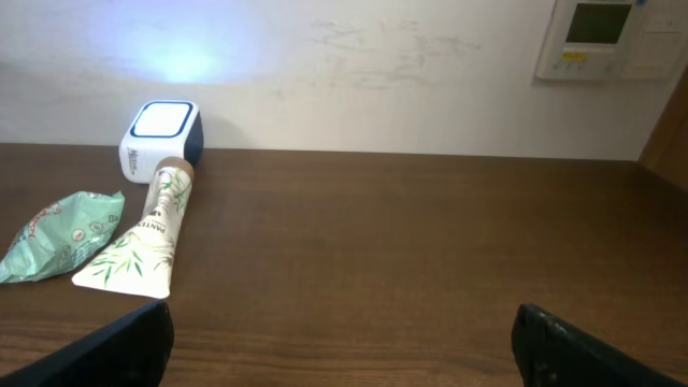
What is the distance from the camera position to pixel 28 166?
54.1 cm

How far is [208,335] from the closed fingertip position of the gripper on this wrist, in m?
0.235

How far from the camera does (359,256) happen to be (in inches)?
14.97

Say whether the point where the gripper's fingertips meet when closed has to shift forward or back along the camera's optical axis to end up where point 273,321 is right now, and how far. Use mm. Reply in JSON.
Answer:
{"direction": "forward", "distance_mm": 205}

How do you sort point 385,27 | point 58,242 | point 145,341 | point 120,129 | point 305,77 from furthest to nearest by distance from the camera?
point 120,129, point 305,77, point 385,27, point 58,242, point 145,341

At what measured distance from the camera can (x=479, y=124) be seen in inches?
23.98

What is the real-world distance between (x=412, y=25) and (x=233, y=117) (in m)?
0.328

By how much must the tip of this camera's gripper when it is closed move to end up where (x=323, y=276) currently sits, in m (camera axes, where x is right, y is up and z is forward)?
(-0.018, -0.050, 0.256)

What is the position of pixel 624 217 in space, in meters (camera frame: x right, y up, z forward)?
(0.388, -0.035, 0.472)

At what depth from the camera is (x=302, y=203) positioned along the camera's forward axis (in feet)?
1.547

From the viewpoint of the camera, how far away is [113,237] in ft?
1.292

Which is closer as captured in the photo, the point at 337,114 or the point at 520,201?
the point at 520,201

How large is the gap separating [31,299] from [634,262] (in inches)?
24.21

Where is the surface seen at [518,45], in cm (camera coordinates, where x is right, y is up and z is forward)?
(28.0, 23.1, 54.4)

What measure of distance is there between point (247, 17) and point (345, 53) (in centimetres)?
15.7

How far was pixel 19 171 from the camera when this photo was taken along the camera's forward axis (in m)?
0.523

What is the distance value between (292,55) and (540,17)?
383 millimetres

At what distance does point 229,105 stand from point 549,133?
0.564m

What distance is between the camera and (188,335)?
0.935 feet

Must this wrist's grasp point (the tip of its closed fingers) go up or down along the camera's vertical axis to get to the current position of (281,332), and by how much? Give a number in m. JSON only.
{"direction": "down", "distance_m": 0.083}

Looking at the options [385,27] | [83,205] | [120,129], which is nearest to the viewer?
[83,205]

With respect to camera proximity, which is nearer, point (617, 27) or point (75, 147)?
point (617, 27)

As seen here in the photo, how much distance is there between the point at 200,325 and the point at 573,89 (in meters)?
0.648

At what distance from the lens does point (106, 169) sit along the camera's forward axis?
540 millimetres

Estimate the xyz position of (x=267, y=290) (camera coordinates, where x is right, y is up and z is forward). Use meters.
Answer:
(-0.070, -0.094, 0.331)

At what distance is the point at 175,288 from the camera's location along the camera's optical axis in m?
0.330
